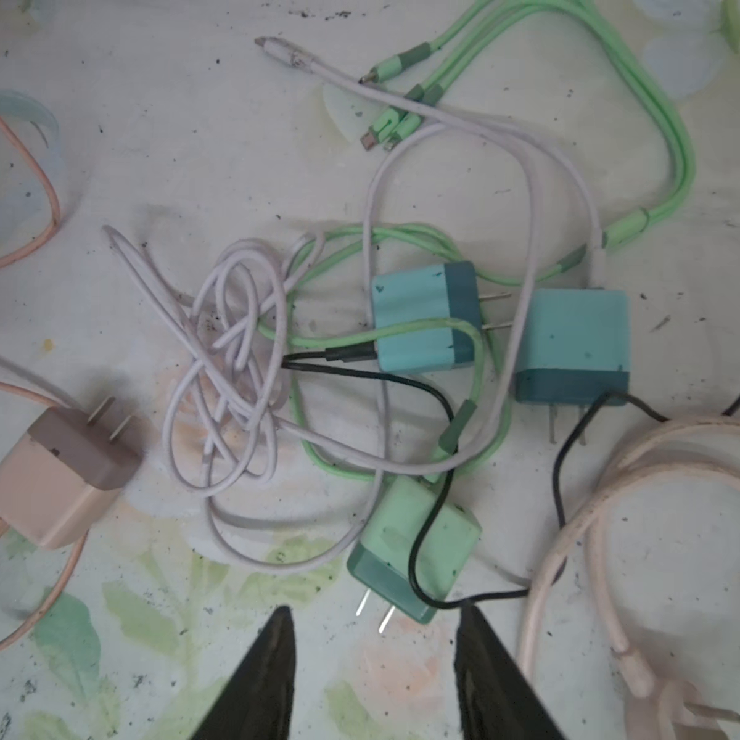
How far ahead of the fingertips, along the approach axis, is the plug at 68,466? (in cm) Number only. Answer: 8.7
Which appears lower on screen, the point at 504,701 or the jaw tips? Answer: the point at 504,701
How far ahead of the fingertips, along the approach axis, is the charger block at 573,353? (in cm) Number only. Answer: 9.4
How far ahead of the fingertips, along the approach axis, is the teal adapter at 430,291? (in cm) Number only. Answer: 11.1
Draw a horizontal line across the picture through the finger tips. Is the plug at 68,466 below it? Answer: no
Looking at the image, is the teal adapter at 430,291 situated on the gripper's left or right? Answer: right
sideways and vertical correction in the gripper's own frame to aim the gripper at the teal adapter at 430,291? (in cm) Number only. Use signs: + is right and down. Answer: (2.5, -4.4)
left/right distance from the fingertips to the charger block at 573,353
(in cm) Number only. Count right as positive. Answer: 8.3
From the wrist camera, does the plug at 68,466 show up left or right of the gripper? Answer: left
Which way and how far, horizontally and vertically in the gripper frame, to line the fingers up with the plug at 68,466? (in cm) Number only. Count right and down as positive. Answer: (-13.1, 2.0)
